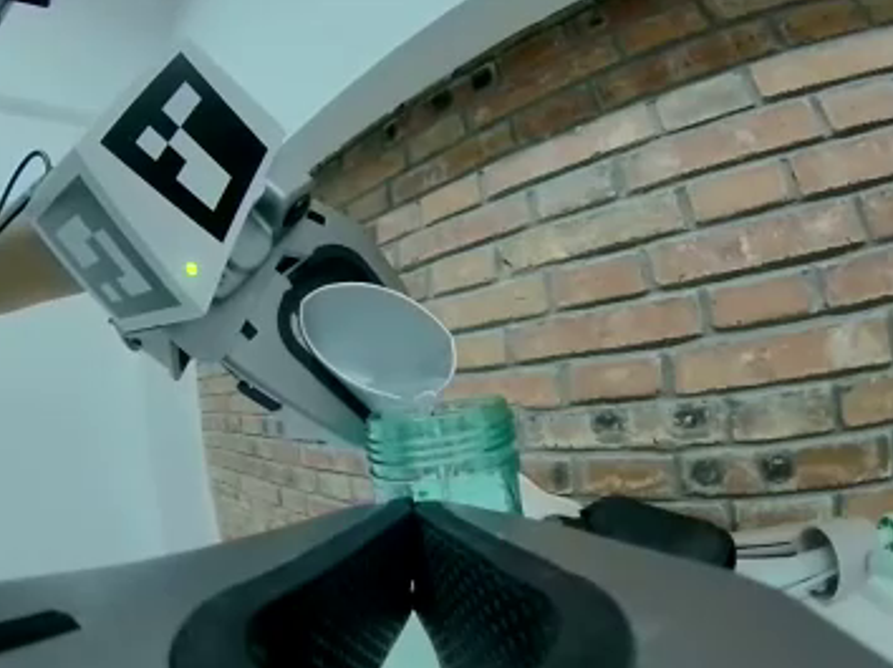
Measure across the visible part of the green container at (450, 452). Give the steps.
Physical size ≈ 5.8 cm
Edge pixels: (369, 456), (515, 456)
Size in pixels = 515 − 369 = 146 px
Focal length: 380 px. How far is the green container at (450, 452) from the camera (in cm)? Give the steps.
Depth = focal length × physical size / size in pixels = 380 × 5.8 / 146 = 15.1 cm
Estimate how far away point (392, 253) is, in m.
0.634
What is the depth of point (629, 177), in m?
0.397
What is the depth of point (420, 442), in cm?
14.0
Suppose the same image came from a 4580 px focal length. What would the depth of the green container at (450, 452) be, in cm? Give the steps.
Depth = focal length × physical size / size in pixels = 4580 × 5.8 / 146 = 181.9 cm
